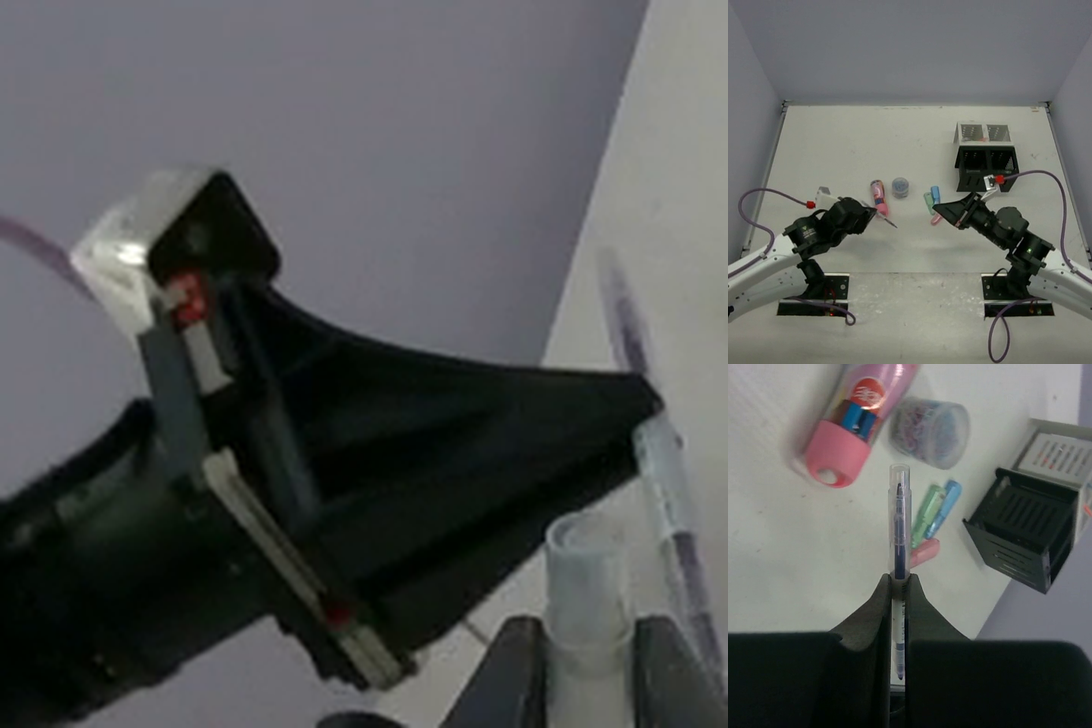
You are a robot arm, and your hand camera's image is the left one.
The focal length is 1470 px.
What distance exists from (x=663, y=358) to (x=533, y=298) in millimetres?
189

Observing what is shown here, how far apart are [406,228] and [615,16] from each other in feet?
0.547

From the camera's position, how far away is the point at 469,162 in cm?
80.0

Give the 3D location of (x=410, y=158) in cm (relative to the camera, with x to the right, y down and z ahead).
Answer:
(2.7, -10.9, 79.2)

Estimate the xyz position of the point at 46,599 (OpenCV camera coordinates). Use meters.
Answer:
(-0.071, 0.054, 0.346)

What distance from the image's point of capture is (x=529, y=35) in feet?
2.622

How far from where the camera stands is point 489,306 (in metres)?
0.812

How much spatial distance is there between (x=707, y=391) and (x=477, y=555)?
0.939ft

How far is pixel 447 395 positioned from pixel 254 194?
17.72 inches

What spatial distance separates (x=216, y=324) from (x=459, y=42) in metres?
0.463

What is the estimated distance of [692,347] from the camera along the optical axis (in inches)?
24.17

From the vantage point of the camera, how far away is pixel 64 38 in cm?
74.5

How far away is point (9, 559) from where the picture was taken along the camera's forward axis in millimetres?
351

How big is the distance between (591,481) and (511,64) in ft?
1.676

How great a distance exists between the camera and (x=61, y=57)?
745 millimetres

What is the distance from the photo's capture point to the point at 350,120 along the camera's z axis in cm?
78.3

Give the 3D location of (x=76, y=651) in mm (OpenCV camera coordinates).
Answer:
(-65, 66, 348)

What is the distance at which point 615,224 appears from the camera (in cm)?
72.4
